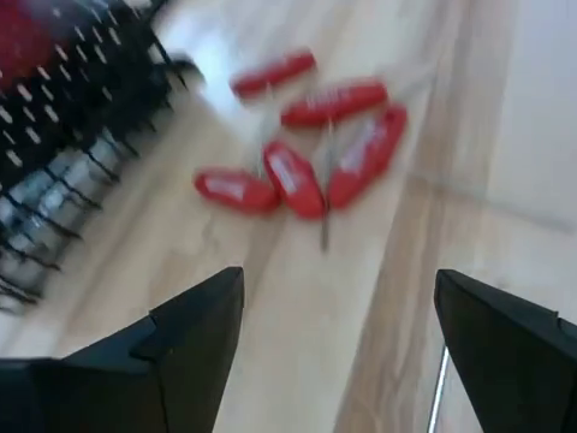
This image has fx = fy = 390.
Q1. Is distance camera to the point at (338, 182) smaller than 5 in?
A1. nope

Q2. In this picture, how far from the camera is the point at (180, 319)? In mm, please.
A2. 74 mm

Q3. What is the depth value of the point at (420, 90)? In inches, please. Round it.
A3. 10 in

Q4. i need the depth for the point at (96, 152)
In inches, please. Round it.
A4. 13 in

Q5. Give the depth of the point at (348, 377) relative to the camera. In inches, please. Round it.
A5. 7 in

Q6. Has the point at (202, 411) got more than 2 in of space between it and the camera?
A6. yep

